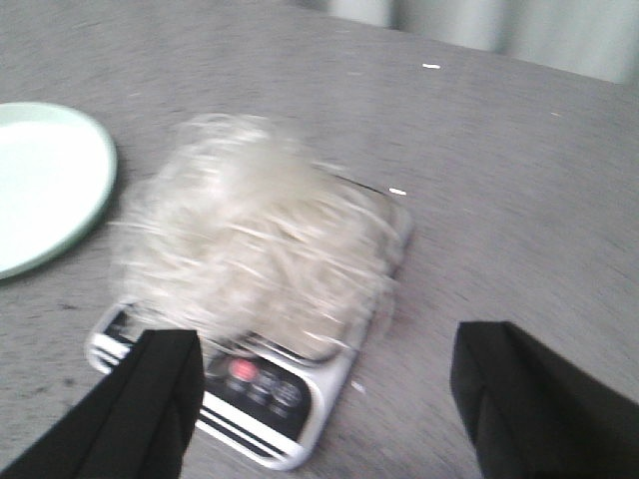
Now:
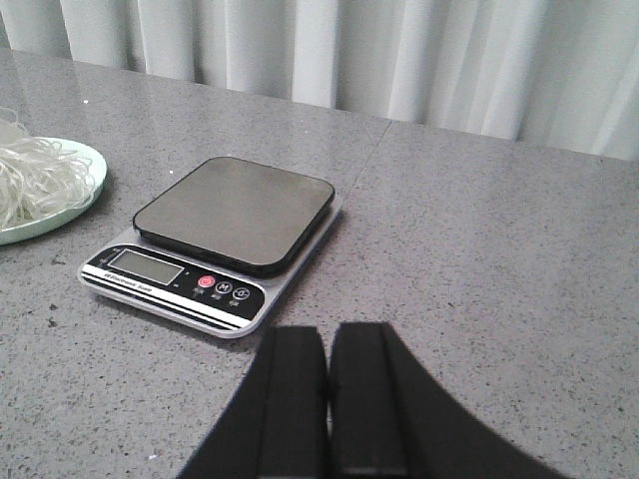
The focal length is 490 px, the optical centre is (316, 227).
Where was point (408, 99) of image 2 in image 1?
[489, 18]
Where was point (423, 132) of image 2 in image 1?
[504, 70]
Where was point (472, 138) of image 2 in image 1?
[568, 82]
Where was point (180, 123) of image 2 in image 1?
[197, 60]
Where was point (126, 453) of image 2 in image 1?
out of view
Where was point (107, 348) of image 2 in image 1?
hidden
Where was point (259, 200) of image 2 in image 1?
hidden
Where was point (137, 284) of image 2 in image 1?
hidden
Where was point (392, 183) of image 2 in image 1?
[465, 166]
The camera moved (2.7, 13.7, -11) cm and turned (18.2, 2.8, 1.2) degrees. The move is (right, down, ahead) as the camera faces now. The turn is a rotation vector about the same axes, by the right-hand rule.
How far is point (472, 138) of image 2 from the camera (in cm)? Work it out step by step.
In image 1: (568, 82)
Lens distortion: small
Without the rotation = (568, 82) rotated by (-18.2, -2.8, -1.2) degrees = (527, 238)
Disparity in y = 238 - 138 = 100 px
Pixels from centre = 238 - 227 = 11 px
Depth = (focal length * move down - pixels from centre * move ahead) / disparity = (490 * 13.7 - 11 * (-11)) / 100 = (6713 - (-121)) / 100 = 6834 / 100 = 68.3 cm
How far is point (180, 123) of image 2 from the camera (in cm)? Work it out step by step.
In image 1: (197, 60)
Lens distortion: small
Without the rotation = (197, 60) rotated by (-18.2, -2.8, -1.2) degrees = (176, 223)
Disparity in y = 223 - 123 = 100 px
Pixels from centre = 223 - 227 = -4 px
Depth = (focal length * move down - pixels from centre * move ahead) / disparity = (490 * 13.7 - (-4) * (-11)) / 100 = (6713 - 44) / 100 = 6669 / 100 = 66.7 cm
